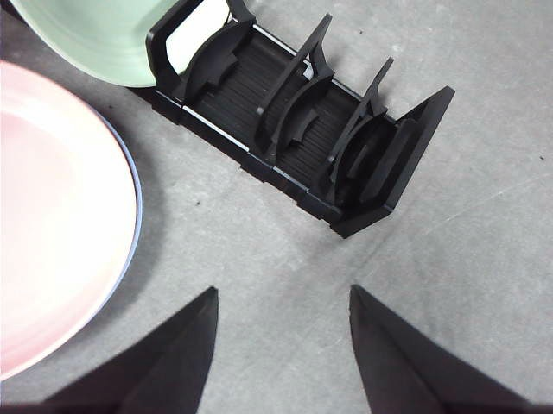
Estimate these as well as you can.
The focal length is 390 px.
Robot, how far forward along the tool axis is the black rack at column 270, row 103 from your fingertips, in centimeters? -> 15.9 cm in the pointing direction.
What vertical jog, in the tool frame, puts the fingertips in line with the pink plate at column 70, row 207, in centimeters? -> It's 2.8 cm down.
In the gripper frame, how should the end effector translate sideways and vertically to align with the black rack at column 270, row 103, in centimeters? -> You'd move 0.9 cm left and 4.2 cm up.
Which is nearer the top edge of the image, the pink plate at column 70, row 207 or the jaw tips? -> The pink plate at column 70, row 207 is nearer the top of the image than the jaw tips.
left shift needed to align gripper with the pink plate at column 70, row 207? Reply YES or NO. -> YES.
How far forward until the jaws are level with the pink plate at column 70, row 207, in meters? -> 0.151 m in the pointing direction.
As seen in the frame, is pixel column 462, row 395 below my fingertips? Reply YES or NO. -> YES.
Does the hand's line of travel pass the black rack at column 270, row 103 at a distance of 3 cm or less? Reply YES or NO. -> NO.
